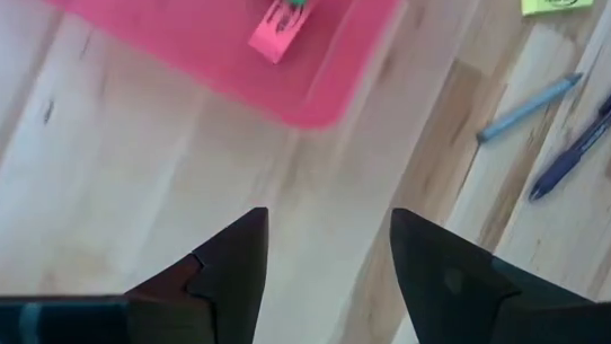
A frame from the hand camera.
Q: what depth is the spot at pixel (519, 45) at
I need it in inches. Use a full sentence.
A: Seen from the camera, the spot at pixel (519, 45) lies at a depth of 9.9 inches.
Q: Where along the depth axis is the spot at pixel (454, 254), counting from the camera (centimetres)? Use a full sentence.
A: The spot at pixel (454, 254) is at a depth of 7.6 centimetres.
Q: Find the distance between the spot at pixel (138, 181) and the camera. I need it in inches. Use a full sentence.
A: In camera coordinates, the spot at pixel (138, 181) has a depth of 8.6 inches.
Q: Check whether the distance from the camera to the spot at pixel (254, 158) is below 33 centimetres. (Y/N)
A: Y
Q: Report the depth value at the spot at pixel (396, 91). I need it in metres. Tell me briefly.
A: The spot at pixel (396, 91) sits 0.240 metres from the camera.
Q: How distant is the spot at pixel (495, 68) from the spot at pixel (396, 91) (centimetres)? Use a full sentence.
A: A straight line from the spot at pixel (396, 91) to the spot at pixel (495, 68) would be 7.4 centimetres long.
